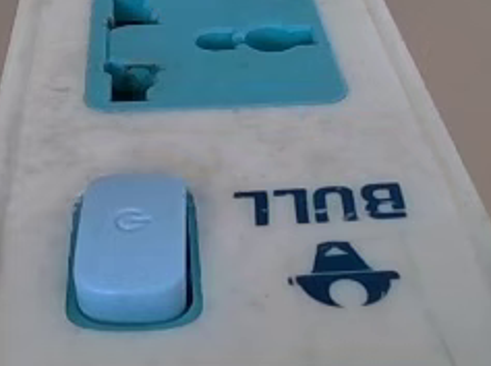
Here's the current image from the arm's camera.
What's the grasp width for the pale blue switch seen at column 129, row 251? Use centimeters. Around 1.1 centimetres
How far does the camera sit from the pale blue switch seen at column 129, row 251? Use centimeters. Around 7.6 centimetres
